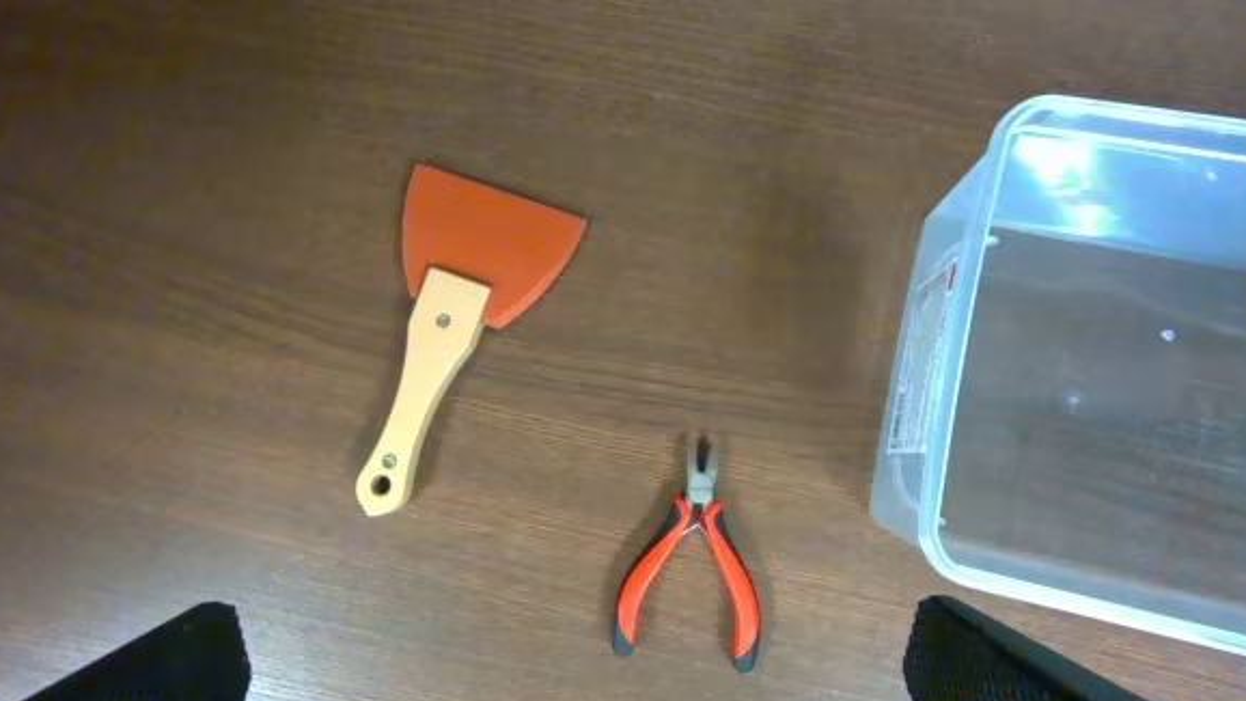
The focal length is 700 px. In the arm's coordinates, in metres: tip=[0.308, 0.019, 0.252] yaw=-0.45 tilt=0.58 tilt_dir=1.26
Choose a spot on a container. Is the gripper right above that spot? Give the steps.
Container: at (1070, 484)
Going straight down, the gripper lands at: (625, 516)
Gap right in the picture ≈ 0.217 m
Gap up in the picture ≈ 0.018 m
Picture right, in the arm's axes = (cos(yaw), sin(yaw)) = (cos(-0.45), sin(-0.45)) = (0.900, -0.435)
Picture up, in the arm's axes = (-sin(yaw), cos(yaw)) = (0.435, 0.900)
Move = gap right * picture right + gap up * picture up = 0.217 * (0.900, -0.435) + 0.018 * (0.435, 0.900) = (0.203, -0.078) m
Target = tip + move = (0.308, 0.019) + (0.203, -0.078) = (0.511, -0.059) m
Distance to move = sqrt(0.203^2 + (-0.078)^2) = 0.217 m
Lined up (within 0.02 m)? 0.217 >= 0.02, so no
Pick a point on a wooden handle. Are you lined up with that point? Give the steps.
Wooden handle: at (447, 313)
Going straight down, the gripper lands at: (625, 516)
Gap right in the picture ≈ -0.090 m
Gap up in the picture ≈ 0.102 m
Picture right, in the arm's axes = (cos(yaw), sin(yaw)) = (cos(-0.45), sin(-0.45)) = (0.900, -0.435)
Picture up, in the arm's axes = (-sin(yaw), cos(yaw)) = (0.435, 0.900)
Move = gap right * picture right + gap up * picture up = -0.090 * (0.900, -0.435) + 0.102 * (0.435, 0.900) = (-0.037, 0.131) m
Target = tip + move = (0.308, 0.019) + (-0.037, 0.131) = (0.271, 0.150) m
Distance to move = sqrt((-0.037)^2 + 0.131^2) = 0.136 m
Lined up (within 0.02 m)? 0.136 >= 0.02, so no
